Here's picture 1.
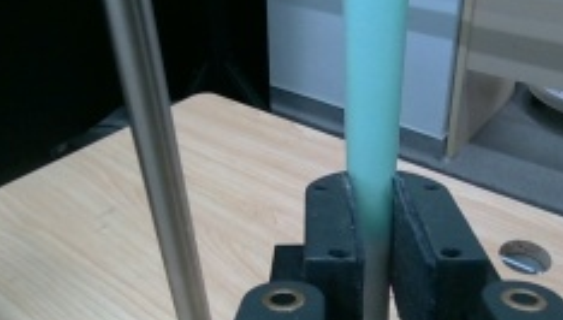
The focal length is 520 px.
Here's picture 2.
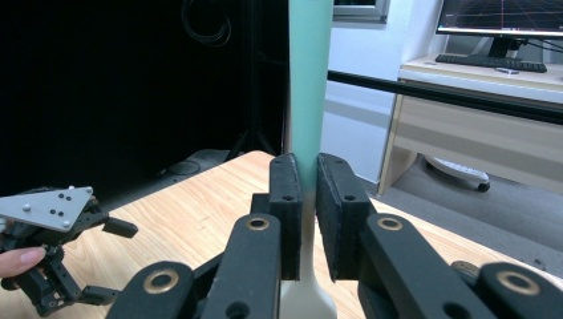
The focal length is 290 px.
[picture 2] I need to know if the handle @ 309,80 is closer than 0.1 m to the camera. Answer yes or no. Yes.
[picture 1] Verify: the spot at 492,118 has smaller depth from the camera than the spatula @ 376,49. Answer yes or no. No.
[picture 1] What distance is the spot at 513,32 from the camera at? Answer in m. Approx. 1.42 m.
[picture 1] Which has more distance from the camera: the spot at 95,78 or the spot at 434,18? The spot at 95,78.
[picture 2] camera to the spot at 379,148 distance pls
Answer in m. Approx. 1.57 m.
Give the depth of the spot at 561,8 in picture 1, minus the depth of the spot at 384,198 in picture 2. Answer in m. -0.36 m.
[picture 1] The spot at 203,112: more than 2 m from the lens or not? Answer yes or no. No.
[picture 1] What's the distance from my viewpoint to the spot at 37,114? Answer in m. Approx. 1.65 m.
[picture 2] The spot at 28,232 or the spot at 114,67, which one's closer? The spot at 28,232.
